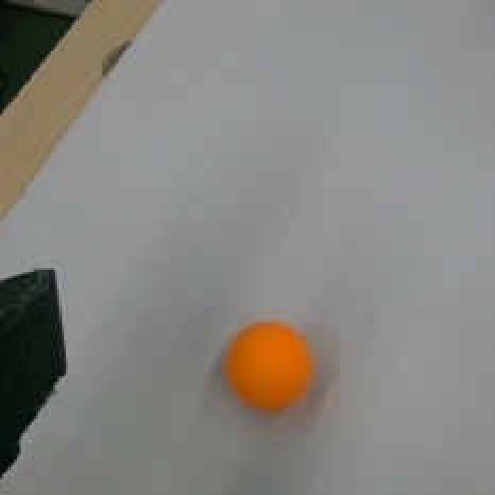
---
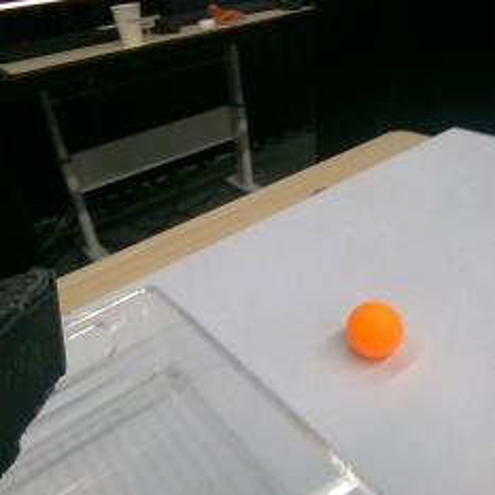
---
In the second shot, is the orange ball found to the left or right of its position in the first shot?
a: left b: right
b: right
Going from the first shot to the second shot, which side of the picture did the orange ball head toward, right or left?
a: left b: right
b: right
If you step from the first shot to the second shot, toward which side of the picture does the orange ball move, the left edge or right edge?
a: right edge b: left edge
a: right edge
